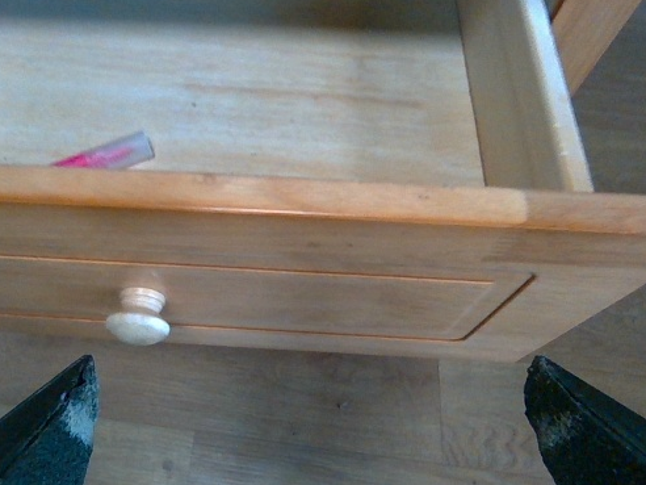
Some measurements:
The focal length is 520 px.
Q1. Suppose the image is mirrored top-to-bottom; is the round knob at pixel (138,321) then positioned lower in it than the pink marker at pixel (104,154)?
[A] yes
[B] no
A1. B

Q2. Where would you grab the round knob at pixel (138,321), its right or left side, to pull it out toward the nearest side edge of the image?
[A] left
[B] right
A2. A

Q3. Cutting away the image from the top down, is the pink marker at pixel (104,154) gone before the round knob at pixel (138,321)?
[A] no
[B] yes
A3. B

Q4. To extend this photo's scene beyond the gripper, continuing away from the pink marker at pixel (104,154), should I add canvas on the right or left edge?
[A] right
[B] left
A4. A

